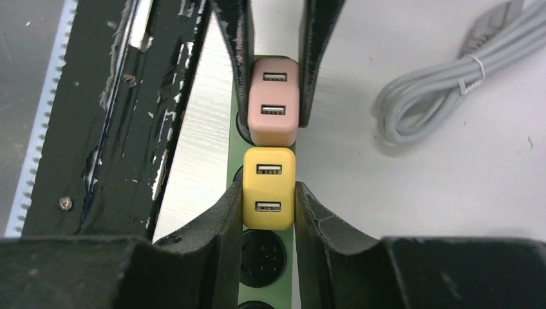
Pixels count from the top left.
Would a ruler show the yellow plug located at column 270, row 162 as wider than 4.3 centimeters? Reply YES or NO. NO.
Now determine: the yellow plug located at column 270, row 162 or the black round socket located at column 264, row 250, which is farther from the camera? That would be the black round socket.
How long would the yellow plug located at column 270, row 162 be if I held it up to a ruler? Best guess, 3.9 centimeters.
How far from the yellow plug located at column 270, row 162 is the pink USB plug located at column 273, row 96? Roughly 3.4 centimeters.
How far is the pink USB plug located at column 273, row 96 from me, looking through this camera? 14.1 centimeters from the camera.
